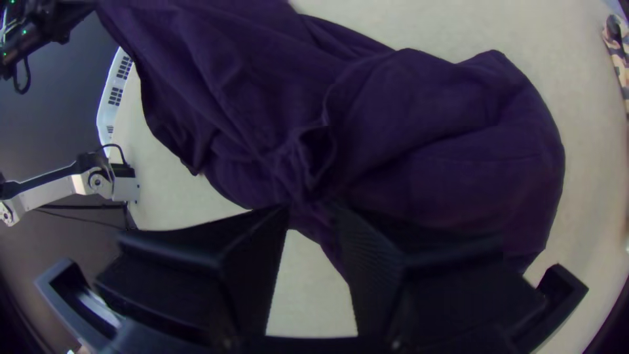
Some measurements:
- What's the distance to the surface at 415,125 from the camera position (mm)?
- The surface at 415,125 sits about 137 mm away.
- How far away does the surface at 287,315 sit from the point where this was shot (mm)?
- 198 mm, roughly.
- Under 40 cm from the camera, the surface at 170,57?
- Yes
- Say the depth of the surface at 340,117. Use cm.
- Close to 15.7 cm.
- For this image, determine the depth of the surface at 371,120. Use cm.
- I'd say 14.8 cm.
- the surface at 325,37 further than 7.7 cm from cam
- Yes
